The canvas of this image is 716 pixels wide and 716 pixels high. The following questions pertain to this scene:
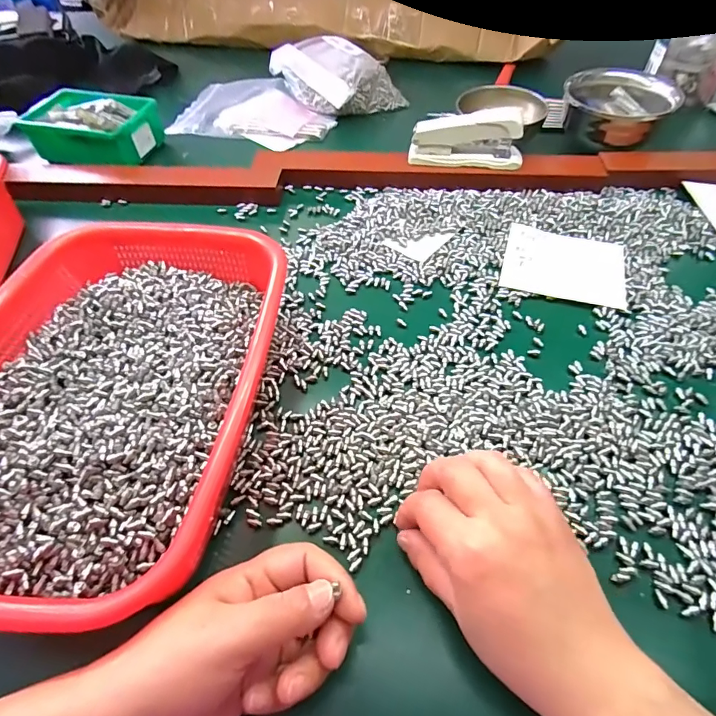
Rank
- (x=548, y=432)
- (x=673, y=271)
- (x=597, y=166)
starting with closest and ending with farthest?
1. (x=548, y=432)
2. (x=673, y=271)
3. (x=597, y=166)

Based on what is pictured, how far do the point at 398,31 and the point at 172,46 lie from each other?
44.0cm

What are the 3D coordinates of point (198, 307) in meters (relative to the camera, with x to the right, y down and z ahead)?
(-0.128, -0.040, 0.353)

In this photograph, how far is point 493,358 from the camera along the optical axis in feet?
1.197

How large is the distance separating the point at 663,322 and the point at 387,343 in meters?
0.240

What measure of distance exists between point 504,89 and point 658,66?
244 mm

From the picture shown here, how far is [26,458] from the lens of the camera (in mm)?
269

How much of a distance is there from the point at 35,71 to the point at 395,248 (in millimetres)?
711

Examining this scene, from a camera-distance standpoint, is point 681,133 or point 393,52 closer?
point 681,133

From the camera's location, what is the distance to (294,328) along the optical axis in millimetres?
390

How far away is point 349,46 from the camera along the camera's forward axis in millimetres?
643

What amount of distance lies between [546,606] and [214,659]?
0.147 m

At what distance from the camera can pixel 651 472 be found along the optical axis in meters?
0.299

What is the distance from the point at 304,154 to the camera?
0.565 metres

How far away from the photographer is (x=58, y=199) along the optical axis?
51.6cm

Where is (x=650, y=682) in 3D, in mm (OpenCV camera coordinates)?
(124, 138, 188)

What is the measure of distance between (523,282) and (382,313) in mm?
138

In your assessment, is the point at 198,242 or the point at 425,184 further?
the point at 425,184

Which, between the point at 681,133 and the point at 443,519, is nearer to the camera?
the point at 443,519

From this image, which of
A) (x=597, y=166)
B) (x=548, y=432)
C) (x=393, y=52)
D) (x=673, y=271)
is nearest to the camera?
(x=548, y=432)

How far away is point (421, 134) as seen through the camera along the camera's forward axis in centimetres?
49.5

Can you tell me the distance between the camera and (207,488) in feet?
0.755

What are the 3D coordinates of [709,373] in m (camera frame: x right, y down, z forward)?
(0.278, 0.012, 0.349)
